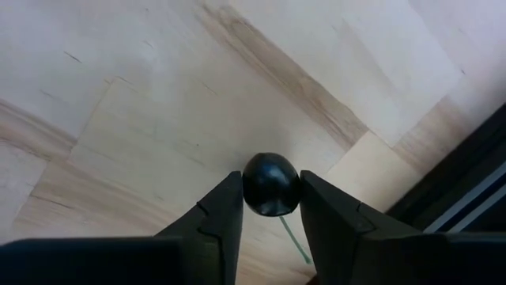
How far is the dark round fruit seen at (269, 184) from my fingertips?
10 mm
